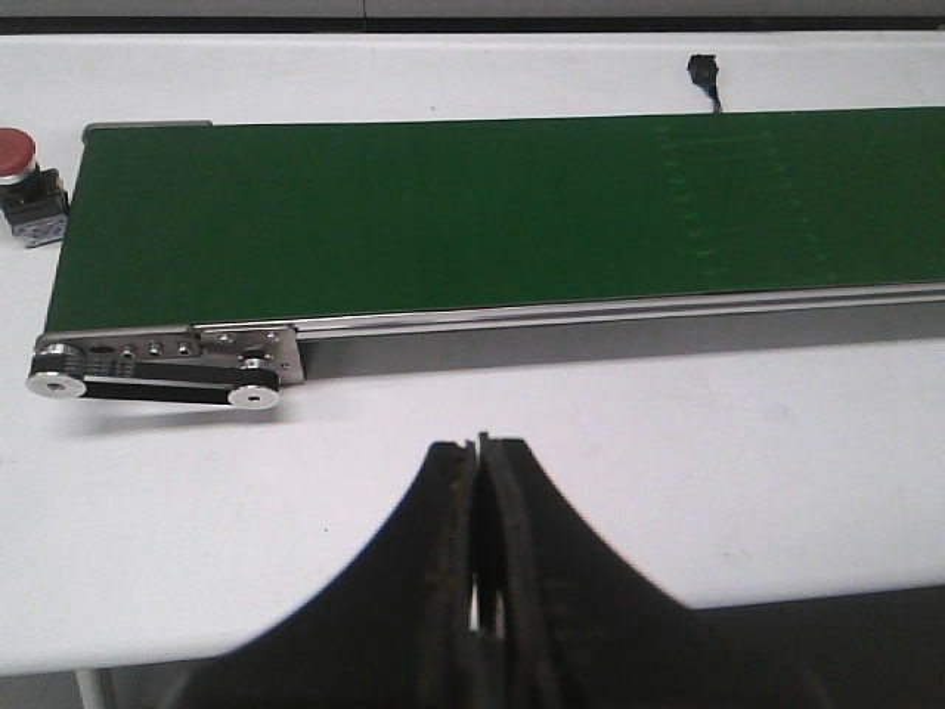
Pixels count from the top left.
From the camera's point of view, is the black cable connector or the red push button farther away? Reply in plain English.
Comparing the black cable connector and the red push button, the more distant object is the black cable connector.
